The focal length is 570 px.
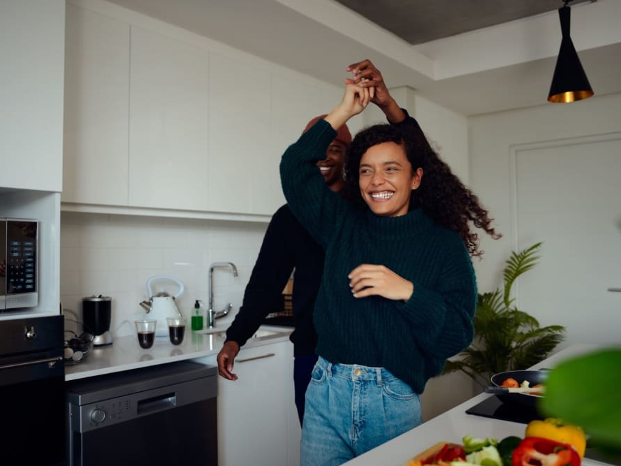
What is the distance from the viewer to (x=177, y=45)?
2.79 metres

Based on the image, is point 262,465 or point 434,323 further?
point 262,465

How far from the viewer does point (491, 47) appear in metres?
3.62

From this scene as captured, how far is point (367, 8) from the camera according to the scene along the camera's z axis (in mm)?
3378

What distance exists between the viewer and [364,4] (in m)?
3.32

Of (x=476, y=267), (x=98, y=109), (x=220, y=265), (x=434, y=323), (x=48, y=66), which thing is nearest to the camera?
(x=434, y=323)

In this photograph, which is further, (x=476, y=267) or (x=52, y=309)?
(x=476, y=267)

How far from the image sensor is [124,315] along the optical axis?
293cm

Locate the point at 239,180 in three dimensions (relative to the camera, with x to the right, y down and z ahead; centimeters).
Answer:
(-38, -28, 311)

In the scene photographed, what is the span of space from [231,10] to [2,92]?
1.11 metres

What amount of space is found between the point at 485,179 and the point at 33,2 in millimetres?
3860

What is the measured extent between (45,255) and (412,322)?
1439mm

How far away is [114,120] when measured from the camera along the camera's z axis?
8.27ft

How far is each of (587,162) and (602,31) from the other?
1.47 metres

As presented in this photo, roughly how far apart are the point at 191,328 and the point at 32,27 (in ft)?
5.78

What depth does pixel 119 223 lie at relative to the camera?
294 cm

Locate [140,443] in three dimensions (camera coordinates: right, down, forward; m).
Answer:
(-0.65, 0.81, 2.21)

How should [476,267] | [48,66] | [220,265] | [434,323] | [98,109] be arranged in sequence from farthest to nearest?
1. [476,267]
2. [220,265]
3. [98,109]
4. [48,66]
5. [434,323]

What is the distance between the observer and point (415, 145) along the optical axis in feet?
5.30

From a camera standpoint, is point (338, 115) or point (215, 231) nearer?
point (338, 115)

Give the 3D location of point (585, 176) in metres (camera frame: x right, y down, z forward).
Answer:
(2.13, -0.44, 4.45)

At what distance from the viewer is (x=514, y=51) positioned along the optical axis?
3541mm

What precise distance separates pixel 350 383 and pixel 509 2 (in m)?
2.72
